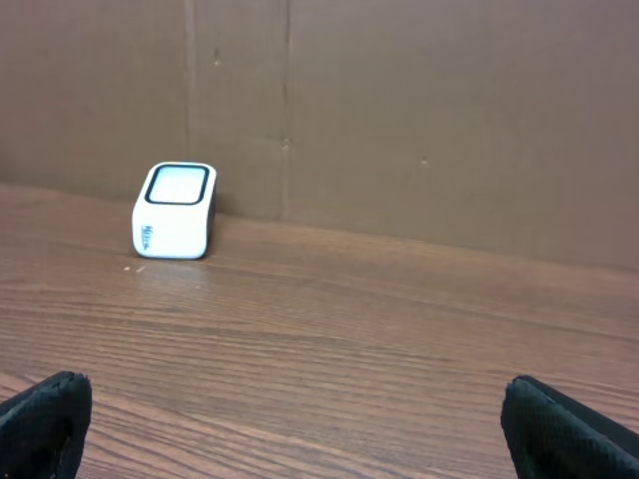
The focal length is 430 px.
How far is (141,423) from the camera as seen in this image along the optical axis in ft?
0.996

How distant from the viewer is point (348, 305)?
466 millimetres

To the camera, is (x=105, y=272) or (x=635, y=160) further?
(x=635, y=160)

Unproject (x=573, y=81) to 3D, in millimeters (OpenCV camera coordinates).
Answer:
(295, -184, 514)

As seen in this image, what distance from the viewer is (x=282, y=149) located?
2.006 ft

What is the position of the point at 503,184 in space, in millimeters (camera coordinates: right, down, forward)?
(240, -72, 575)

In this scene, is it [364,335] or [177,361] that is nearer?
[177,361]

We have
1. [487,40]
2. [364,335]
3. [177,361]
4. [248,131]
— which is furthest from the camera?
[248,131]

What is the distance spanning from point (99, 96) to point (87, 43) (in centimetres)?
7.4

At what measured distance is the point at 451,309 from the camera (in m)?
0.476

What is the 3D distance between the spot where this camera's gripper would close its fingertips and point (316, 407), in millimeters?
256

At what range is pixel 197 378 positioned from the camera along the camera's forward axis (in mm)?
348

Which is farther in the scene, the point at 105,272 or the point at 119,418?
the point at 105,272

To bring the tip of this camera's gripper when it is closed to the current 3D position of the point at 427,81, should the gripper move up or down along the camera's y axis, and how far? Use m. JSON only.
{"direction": "up", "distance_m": 0.230}

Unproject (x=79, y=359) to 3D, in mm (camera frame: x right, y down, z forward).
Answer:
(-204, 102, 355)

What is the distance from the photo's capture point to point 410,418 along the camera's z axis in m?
0.332

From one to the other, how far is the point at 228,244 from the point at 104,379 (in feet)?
0.864

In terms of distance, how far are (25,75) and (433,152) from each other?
628 millimetres

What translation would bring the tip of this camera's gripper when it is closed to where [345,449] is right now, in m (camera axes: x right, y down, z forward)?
(0.023, 0.112, 0.207)

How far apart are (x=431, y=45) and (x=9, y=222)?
61.0 centimetres

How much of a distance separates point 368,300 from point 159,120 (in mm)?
410

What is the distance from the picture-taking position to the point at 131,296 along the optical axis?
0.447 metres

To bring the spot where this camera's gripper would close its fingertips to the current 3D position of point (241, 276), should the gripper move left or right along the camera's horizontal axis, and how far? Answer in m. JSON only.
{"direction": "left", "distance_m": 0.087}

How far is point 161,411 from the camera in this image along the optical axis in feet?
1.033

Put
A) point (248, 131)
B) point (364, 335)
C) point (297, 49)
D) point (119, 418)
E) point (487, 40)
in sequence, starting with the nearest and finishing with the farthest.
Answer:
1. point (119, 418)
2. point (364, 335)
3. point (487, 40)
4. point (297, 49)
5. point (248, 131)

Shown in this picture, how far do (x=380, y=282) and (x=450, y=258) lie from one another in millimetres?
132

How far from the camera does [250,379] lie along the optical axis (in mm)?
353
